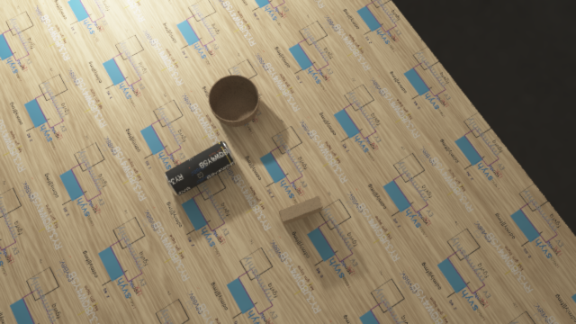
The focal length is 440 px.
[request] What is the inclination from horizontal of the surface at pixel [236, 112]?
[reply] 0 degrees
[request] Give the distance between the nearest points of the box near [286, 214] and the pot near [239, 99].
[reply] 194 mm
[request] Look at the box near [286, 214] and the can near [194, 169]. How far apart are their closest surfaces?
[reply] 130 mm
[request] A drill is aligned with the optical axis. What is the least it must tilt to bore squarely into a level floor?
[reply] 15 degrees
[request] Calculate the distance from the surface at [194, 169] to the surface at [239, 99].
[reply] 188 mm
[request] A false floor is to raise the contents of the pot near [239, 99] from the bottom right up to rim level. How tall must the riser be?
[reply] 46 mm
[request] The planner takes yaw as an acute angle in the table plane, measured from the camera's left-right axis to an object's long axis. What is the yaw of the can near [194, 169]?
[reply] 31 degrees
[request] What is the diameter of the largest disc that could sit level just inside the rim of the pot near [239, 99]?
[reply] 98 mm
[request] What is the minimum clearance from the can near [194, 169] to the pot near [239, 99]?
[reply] 37 mm
